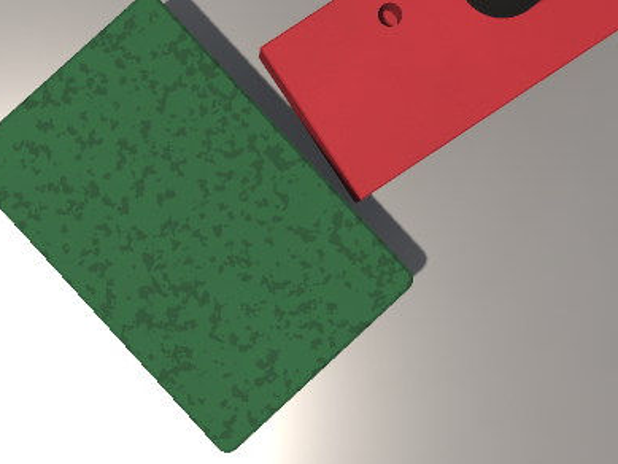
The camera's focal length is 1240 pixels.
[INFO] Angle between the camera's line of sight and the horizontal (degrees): 87
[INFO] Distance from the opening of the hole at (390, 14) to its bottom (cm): 1.1
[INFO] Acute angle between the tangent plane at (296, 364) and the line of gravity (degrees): 90
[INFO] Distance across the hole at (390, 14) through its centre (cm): 0.7
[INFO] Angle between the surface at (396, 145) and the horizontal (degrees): 0
